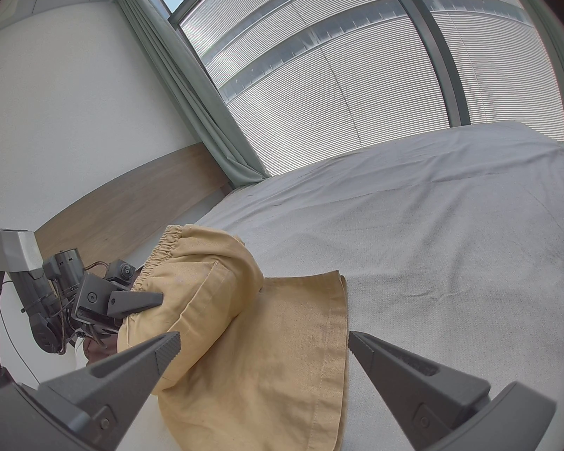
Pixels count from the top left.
Question: what is the distance from camera to the spot at (x=230, y=153) minus the distance to the spot at (x=234, y=383)
Answer: 1068 millimeters

Question: Which is closest to the camera between the spot at (x=352, y=108) and the spot at (x=265, y=131)?
Answer: the spot at (x=352, y=108)

Question: Let me know the depth of the spot at (x=286, y=400).
Answer: 130 millimeters

Question: Given the spot at (x=297, y=330) and the spot at (x=370, y=234), return the one closer to the camera.
Answer: the spot at (x=297, y=330)

Question: In three-dimensional space, how far apart are the spot at (x=370, y=234) and the spot at (x=265, y=131)?
Answer: 1146 millimeters

Question: how far the spot at (x=352, y=108) from the spot at (x=230, y=153)
Answer: 851 millimeters

